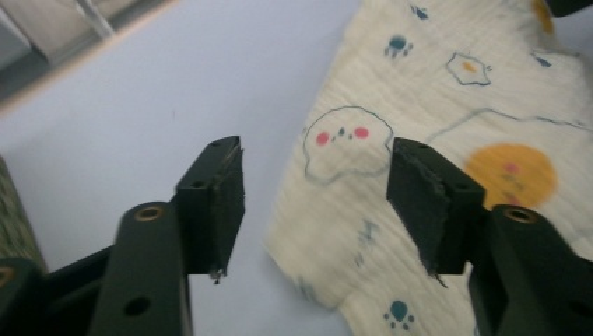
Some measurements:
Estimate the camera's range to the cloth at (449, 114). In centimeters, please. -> about 20.7 cm
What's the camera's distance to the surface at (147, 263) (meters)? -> about 0.058 m
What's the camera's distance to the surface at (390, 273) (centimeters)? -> about 18.0 cm
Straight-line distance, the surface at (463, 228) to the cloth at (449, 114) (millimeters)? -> about 155 mm
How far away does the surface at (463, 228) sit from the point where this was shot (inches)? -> about 3.0 in
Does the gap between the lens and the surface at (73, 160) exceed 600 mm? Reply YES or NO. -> NO
